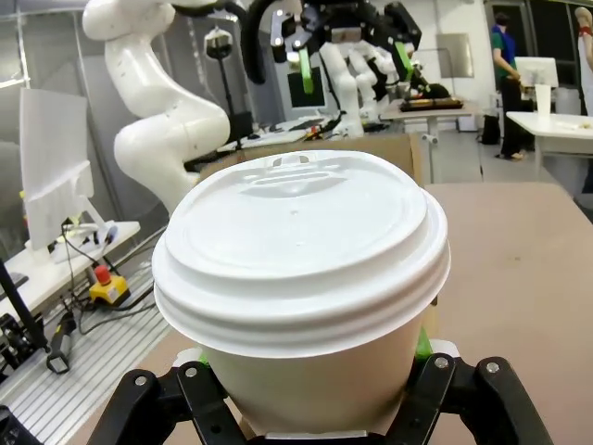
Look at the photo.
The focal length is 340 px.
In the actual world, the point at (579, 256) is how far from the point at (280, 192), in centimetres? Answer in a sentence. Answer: The real-world distance between the point at (579, 256) and the point at (280, 192) is approximately 47.0 cm.
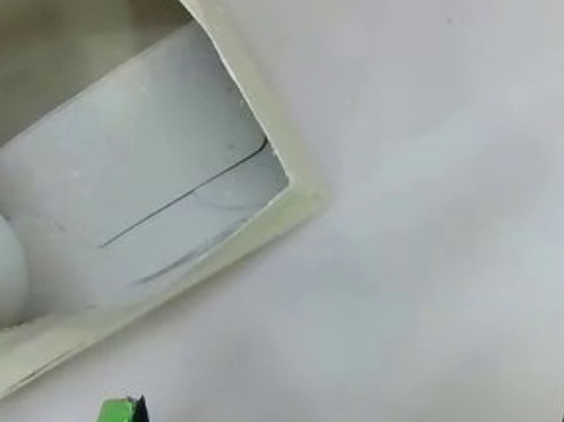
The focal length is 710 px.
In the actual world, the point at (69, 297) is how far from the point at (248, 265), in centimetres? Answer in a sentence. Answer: The real-world distance between the point at (69, 297) and the point at (248, 265) is approximately 7.1 cm.
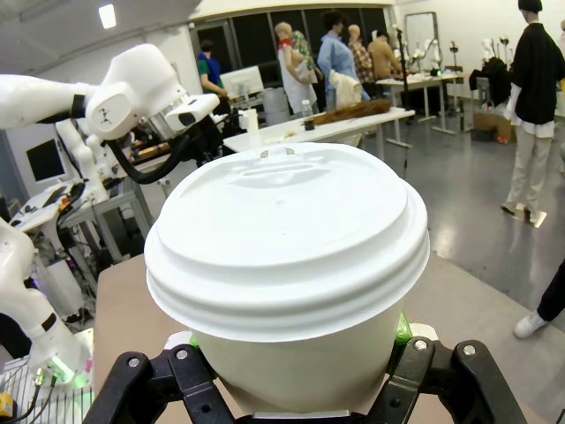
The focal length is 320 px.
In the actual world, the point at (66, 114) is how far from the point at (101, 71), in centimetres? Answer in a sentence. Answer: The real-world distance between the point at (66, 114) and the point at (101, 71) is approximately 558.4 cm.
